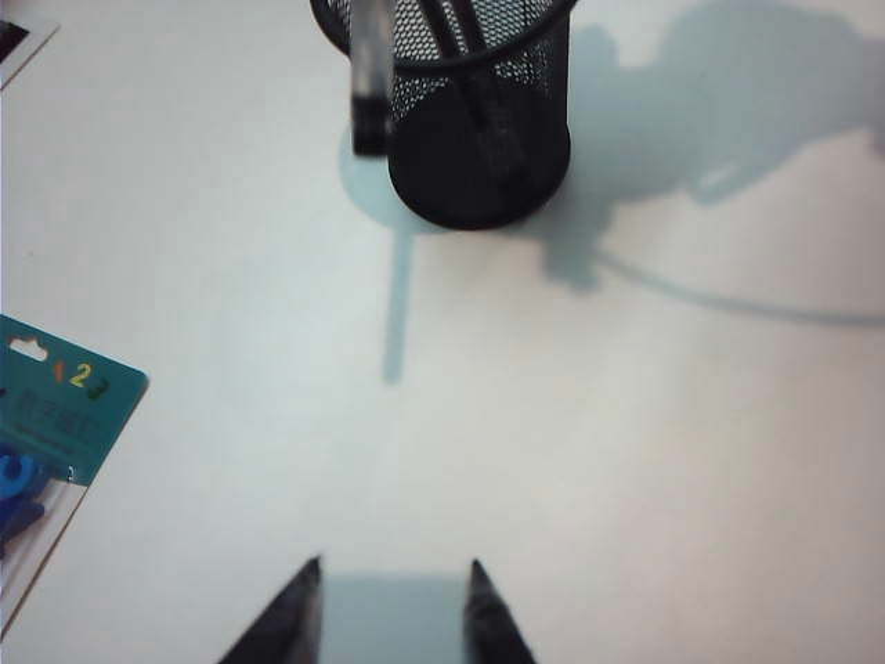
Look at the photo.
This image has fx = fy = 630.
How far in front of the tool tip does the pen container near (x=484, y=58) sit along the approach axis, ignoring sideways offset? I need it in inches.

That'd be 5.4 inches.

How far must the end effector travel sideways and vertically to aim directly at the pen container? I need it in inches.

Move the gripper 0.7 inches right and 2.4 inches up.

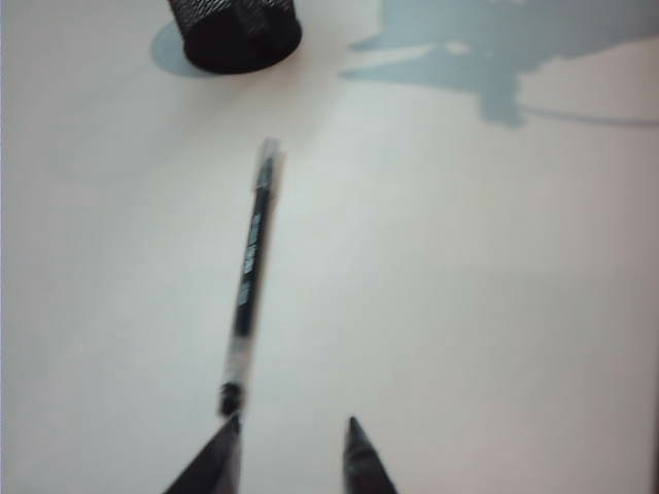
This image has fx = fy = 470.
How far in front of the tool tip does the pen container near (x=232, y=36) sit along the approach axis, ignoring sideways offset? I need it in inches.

That'd be 10.4 inches.

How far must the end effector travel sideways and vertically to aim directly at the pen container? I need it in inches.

Move the gripper 2.4 inches left and 2.1 inches up.

